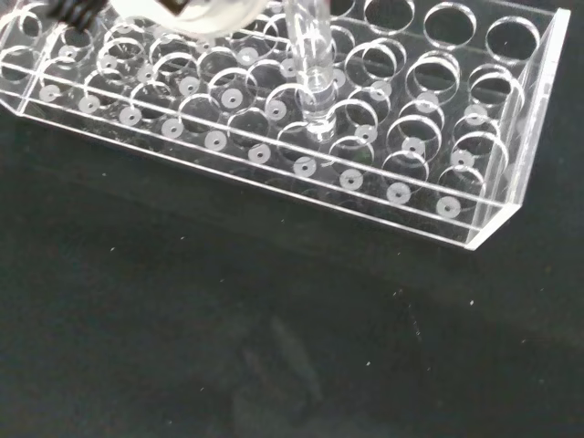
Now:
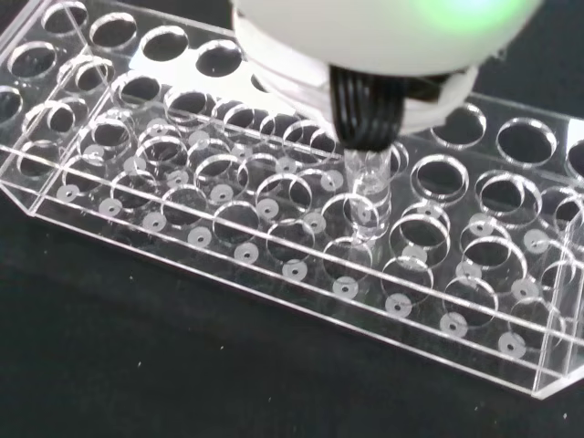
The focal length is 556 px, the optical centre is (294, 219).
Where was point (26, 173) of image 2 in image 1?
[8, 78]
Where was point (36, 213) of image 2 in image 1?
[23, 113]
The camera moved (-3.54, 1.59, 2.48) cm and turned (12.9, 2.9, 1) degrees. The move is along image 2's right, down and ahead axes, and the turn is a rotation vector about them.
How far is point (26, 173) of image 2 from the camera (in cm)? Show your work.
Same point in image 1: (8, 78)
Lens distortion: small
Corrected for the turn = (8, 78) rotated by (-12.9, -2.9, -1) degrees = (-21, 209)
Disparity in x = -21 - 26 = -47 px
Pixels from centre = -21 - 294 = -315 px
Depth = (focal length * move right - pixels from centre * move ahead) / disparity = (556 * (-3.54) - (-315) * 2.48) / (-47) = (-1968.24 - (-781.2)) / (-47) = -1187.04 / (-47) = 25.3 cm
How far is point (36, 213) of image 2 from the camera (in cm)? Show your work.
Same point in image 1: (23, 113)
Lens distortion: small
Corrected for the turn = (23, 113) rotated by (-12.9, -2.9, -1) degrees = (-9, 243)
Disparity in x = -9 - 36 = -45 px
Pixels from centre = -9 - 294 = -303 px
Depth = (focal length * move right - pixels from centre * move ahead) / disparity = (556 * (-3.54) - (-303) * 2.48) / (-45) = (-1968.24 - (-751.44)) / (-45) = -1216.8 / (-45) = 27.0 cm
